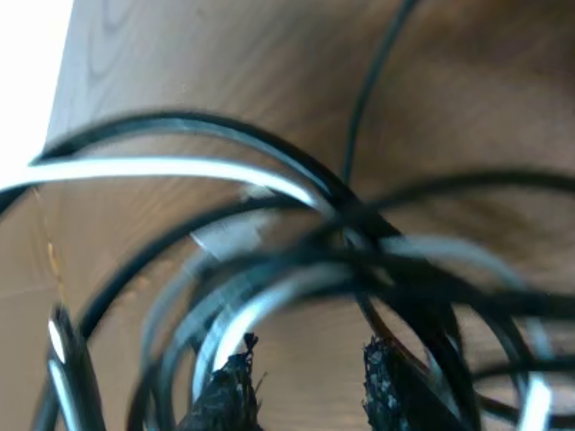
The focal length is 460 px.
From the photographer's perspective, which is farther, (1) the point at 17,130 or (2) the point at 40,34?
(1) the point at 17,130

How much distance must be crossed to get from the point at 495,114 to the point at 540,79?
1.9 cm

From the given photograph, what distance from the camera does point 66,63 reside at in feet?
2.037

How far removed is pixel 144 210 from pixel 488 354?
373 mm

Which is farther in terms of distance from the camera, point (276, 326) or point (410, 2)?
point (276, 326)

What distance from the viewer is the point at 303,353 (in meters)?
0.288

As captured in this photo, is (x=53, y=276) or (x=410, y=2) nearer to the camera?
(x=410, y=2)

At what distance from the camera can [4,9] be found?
1.783ft

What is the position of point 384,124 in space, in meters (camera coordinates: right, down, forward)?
(0.044, -0.041, 0.208)

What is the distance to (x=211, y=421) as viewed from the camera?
0.235 ft

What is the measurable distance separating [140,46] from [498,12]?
1.098ft

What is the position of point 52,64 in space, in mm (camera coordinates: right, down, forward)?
(-329, -210, 653)

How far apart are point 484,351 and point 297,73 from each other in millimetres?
164

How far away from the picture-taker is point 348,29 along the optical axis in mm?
215

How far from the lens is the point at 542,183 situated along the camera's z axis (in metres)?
0.156

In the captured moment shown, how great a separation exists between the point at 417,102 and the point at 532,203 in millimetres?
62

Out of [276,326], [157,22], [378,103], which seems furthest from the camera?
[157,22]

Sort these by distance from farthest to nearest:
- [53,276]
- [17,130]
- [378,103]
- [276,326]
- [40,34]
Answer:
[53,276] > [17,130] > [40,34] > [276,326] > [378,103]

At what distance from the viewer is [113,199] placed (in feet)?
1.811

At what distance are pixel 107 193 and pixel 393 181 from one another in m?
0.444

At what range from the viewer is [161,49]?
0.377m

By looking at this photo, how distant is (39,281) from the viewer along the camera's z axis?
90.7cm

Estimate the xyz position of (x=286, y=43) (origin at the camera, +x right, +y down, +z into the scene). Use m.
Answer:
(-0.001, -0.093, 0.253)
